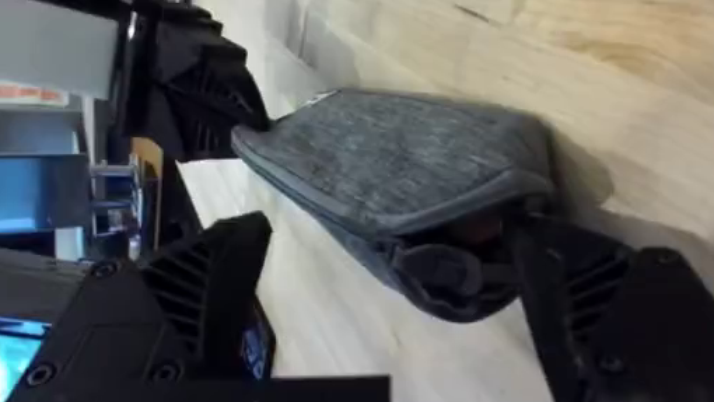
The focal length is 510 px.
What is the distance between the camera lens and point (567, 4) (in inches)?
8.31

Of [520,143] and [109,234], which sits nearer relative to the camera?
[520,143]

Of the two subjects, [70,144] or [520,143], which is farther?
[70,144]

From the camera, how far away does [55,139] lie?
3022mm

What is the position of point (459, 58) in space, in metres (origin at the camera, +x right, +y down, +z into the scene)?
(0.056, -0.077, 0.273)

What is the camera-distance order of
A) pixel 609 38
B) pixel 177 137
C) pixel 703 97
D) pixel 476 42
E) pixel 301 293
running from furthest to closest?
pixel 301 293
pixel 177 137
pixel 476 42
pixel 609 38
pixel 703 97

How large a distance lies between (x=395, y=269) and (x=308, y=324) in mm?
292

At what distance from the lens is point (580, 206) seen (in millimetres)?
212

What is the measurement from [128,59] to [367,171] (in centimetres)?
22.5

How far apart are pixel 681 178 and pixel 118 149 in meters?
2.419

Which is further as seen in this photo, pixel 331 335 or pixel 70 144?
pixel 70 144

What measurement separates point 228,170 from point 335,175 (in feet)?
1.527

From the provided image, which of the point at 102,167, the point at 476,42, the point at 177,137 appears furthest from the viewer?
the point at 102,167

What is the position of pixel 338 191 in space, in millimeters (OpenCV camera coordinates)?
(-9, -5, 236)

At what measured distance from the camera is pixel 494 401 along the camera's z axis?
10.50 inches

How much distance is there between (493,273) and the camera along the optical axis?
200 mm

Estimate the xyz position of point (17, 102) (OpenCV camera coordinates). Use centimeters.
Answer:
(-198.2, -57.6, 308.1)

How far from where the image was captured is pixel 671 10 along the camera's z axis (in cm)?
17.4

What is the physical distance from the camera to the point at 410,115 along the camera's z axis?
245mm

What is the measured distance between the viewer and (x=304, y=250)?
1.568 feet

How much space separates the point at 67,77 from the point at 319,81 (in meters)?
0.181

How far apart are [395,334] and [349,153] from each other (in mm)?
153

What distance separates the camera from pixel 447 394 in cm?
30.2
